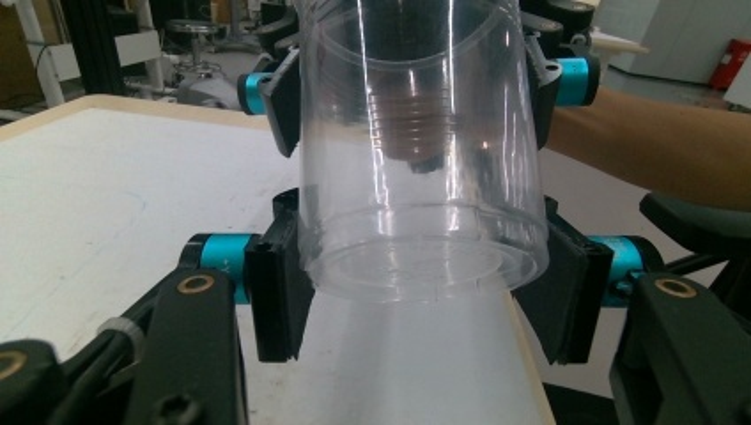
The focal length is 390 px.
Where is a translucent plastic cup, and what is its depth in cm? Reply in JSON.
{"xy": [424, 229], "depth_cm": 7.5}
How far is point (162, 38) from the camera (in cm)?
256.0
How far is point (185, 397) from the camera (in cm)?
4.7
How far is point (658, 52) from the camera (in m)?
4.535
